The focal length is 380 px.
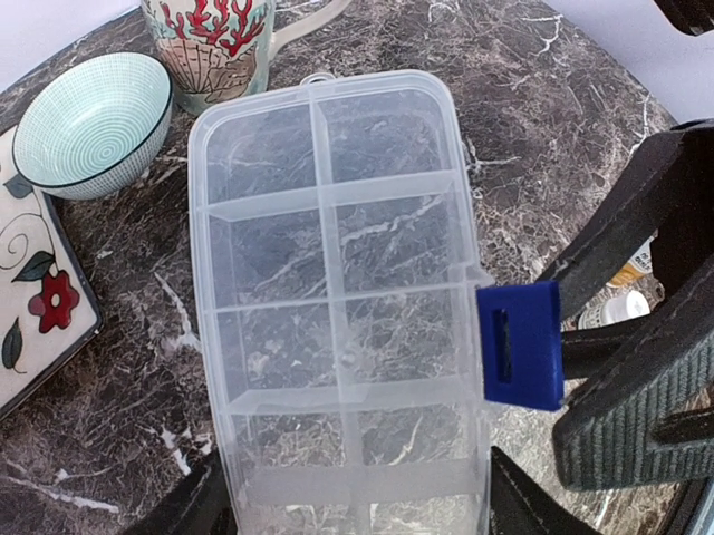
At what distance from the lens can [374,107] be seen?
0.087m

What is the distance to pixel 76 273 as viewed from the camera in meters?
0.186

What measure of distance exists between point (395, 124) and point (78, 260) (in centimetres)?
20.4

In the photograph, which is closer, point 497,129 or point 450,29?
point 497,129

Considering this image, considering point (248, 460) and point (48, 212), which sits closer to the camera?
point (248, 460)

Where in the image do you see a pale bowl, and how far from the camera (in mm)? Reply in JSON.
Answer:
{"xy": [95, 123], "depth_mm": 219}

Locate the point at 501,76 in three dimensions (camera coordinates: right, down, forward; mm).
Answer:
(153, -192, 327)

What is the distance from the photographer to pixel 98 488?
16.2 cm

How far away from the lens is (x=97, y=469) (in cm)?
16.6

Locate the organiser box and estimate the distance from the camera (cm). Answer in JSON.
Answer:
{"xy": [335, 290], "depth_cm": 8.3}

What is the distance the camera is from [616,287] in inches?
10.16

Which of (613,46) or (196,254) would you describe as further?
(613,46)

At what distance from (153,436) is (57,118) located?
0.713 feet

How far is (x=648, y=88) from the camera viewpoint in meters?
0.412

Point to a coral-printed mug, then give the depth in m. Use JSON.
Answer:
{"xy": [212, 45], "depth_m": 0.189}

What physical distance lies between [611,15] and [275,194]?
0.662m

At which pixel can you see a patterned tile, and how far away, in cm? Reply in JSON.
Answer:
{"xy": [34, 301], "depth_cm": 18.3}

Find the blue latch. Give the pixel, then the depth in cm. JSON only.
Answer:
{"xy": [519, 343], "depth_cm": 6.7}

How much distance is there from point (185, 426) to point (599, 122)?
0.463 m

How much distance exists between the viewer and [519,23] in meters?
0.380

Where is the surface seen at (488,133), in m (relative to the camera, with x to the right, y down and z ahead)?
(0.118, -0.114, 0.292)

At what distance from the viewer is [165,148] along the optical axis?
243 mm
